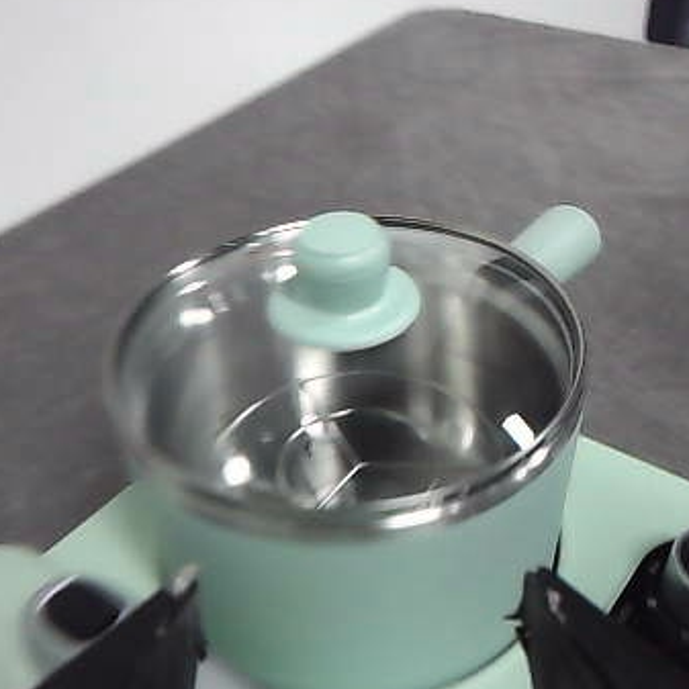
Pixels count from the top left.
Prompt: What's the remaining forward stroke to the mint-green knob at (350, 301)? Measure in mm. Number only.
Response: 172

